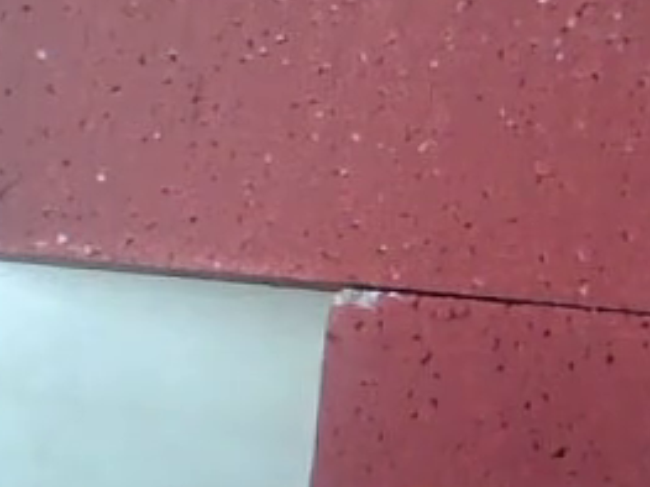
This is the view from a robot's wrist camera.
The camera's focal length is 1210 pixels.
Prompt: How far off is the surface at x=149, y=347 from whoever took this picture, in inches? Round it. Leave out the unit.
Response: 13

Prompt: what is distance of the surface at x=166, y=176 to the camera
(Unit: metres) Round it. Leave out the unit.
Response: 0.27

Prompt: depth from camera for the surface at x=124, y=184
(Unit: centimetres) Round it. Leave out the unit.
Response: 28

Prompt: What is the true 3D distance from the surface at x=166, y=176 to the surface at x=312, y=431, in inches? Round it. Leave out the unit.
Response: 3

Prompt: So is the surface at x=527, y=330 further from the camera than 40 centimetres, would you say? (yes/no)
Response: no

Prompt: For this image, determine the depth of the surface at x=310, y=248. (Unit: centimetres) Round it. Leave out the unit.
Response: 26

